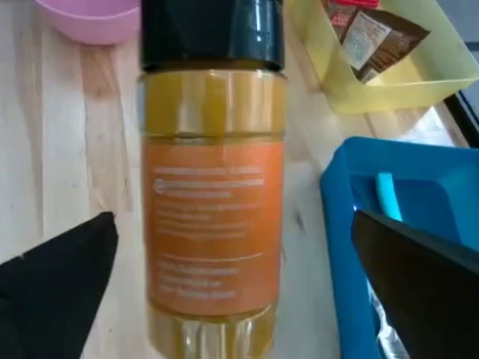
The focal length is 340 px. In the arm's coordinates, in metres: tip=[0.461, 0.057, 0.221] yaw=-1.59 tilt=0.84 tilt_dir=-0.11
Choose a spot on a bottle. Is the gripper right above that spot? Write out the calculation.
Bottle: at (212, 82)
Spot straight below the gripper: (244, 230)
Error right in the image ~ -0.014 m
Error up in the image ~ 0.023 m
Image right, in the arm's axes = (cos(yaw), sin(yaw)) = (cos(-1.59), sin(-1.59)) = (-0.019, -1.000)
Image up, in the arm's axes = (-sin(yaw), cos(yaw)) = (1.000, -0.019)
Move = error right * image right + error up * image up = -0.014 * (-0.019, -1.000) + 0.023 * (1.000, -0.019) = (0.023, 0.014) m
Target = tip + move = (0.461, 0.057) + (0.023, 0.014) = (0.484, 0.071) m
Distance to move = sqrt(0.023**2 + 0.014**2) = 0.027 m
Lined up (within 0.02 m)? 0.027 >= 0.02, so no
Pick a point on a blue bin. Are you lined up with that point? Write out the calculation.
Blue bin: at (453, 190)
Spot straight below the gripper: (244, 230)
Error right in the image ~ 0.307 m
Error up in the image ~ 0.130 m
Image right, in the arm's axes = (cos(yaw), sin(yaw)) = (cos(-1.59), sin(-1.59)) = (-0.019, -1.000)
Image up, in the arm's axes = (-sin(yaw), cos(yaw)) = (1.000, -0.019)
Move = error right * image right + error up * image up = 0.307 * (-0.019, -1.000) + 0.130 * (1.000, -0.019) = (0.124, -0.309) m
Target = tip + move = (0.461, 0.057) + (0.124, -0.309) = (0.585, -0.252) m
Distance to move = sqrt(0.124**2 + (-0.309)**2) = 0.333 m
Lined up (within 0.02 m)? 0.333 >= 0.02, so no
